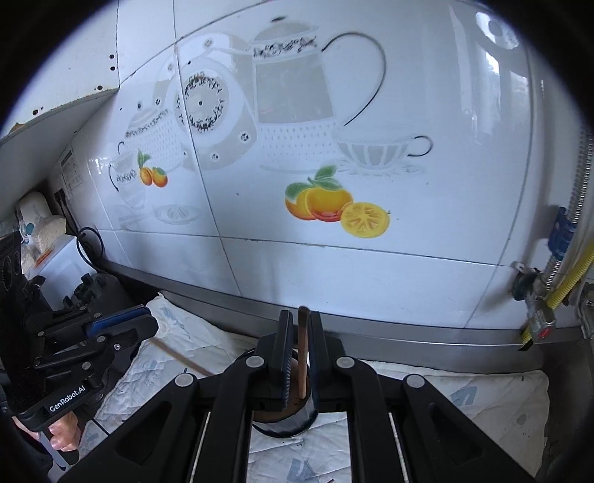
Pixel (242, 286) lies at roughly 0.325m from the camera.
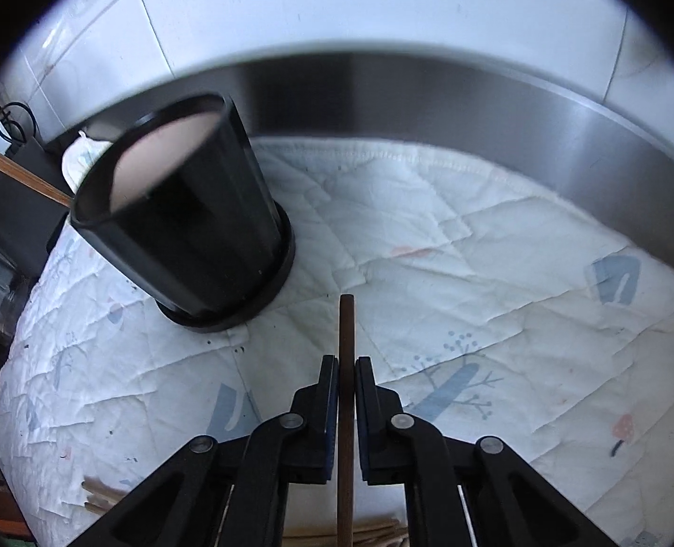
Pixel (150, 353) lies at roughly 0.177m from the camera.
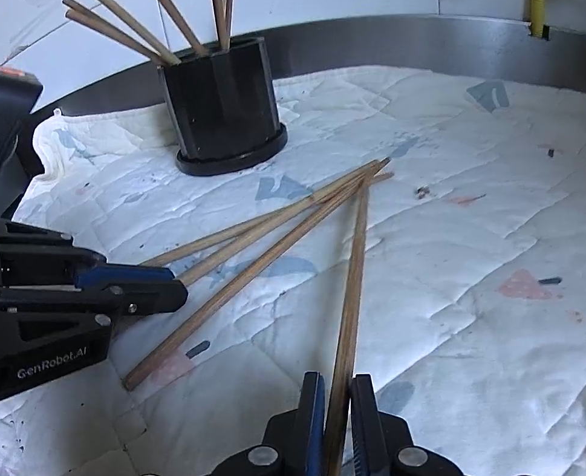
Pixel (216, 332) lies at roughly 0.178m from the camera.
